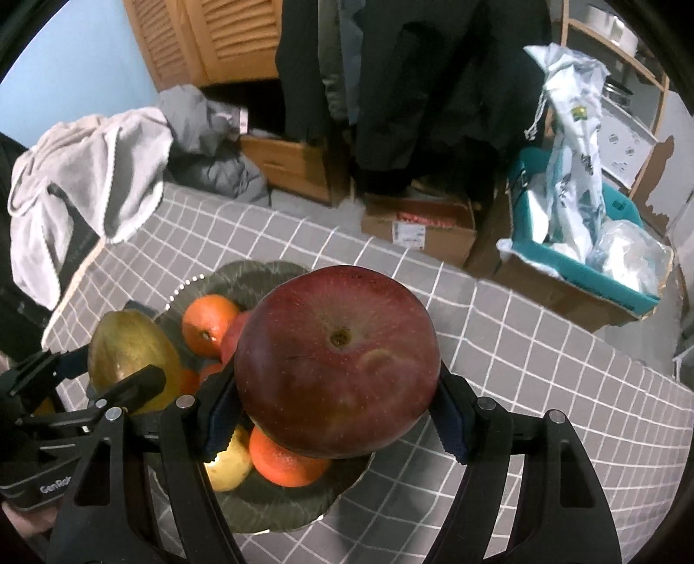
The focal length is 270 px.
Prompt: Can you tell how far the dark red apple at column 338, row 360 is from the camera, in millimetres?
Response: 75 mm, roughly.

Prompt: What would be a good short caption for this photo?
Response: Gripper holding an apple over a fruit dish

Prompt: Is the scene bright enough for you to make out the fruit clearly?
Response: Yes, it's well lit.

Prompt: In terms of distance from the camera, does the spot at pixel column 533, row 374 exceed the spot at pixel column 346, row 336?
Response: Yes.

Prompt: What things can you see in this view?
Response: I can see a red apple in my gripper, a dish of fruit, a grey checked tablecloth, a draped cloth, dark hanging clothes, a cardboard box and a teal basket with plastic bags.

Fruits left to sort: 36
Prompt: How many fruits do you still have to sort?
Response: I still have 36 fruits to sort.

